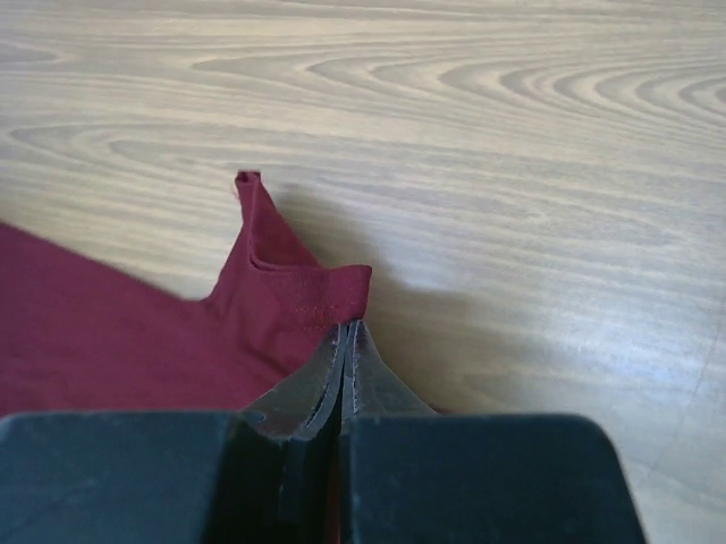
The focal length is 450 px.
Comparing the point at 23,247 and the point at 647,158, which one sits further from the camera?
the point at 23,247

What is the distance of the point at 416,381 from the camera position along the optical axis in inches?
9.96

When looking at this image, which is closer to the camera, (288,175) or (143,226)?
(288,175)

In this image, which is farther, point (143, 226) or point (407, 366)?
point (143, 226)

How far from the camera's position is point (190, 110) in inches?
13.01

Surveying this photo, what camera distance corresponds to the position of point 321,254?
0.921ft

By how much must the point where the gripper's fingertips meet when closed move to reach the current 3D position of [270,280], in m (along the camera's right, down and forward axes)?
(-0.029, -0.017, 0.012)

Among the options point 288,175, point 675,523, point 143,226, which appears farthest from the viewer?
point 143,226

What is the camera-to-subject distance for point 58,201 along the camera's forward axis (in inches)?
14.53

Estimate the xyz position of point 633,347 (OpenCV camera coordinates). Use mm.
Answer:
(133, 36, 219)

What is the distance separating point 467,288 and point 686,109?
141mm

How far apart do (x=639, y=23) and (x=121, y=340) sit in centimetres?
37.6

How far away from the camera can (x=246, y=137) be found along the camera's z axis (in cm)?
30.9

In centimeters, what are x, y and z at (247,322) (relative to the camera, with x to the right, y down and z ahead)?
(-7.5, 3.0, 28.6)

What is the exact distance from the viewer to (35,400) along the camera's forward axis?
1.083 ft

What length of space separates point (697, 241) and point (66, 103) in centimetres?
46.6

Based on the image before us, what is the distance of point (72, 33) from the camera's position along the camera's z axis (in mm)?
384

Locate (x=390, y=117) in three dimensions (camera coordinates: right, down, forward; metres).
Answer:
(0.016, -0.097, 0.275)

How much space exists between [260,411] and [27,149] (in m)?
0.44

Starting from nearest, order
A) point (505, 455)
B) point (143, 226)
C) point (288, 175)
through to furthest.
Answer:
point (505, 455) < point (288, 175) < point (143, 226)

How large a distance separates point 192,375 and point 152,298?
66 millimetres

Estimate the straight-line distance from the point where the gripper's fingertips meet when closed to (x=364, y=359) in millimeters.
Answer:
42

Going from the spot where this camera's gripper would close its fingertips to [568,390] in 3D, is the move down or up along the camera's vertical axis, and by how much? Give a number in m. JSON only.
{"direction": "down", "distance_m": 0.039}

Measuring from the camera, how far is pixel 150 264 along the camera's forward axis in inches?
12.91

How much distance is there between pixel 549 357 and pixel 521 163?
0.11 m

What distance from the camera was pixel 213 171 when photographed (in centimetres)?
31.7

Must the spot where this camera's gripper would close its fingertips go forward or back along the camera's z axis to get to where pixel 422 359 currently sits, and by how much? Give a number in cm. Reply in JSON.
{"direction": "forward", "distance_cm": 10.4}
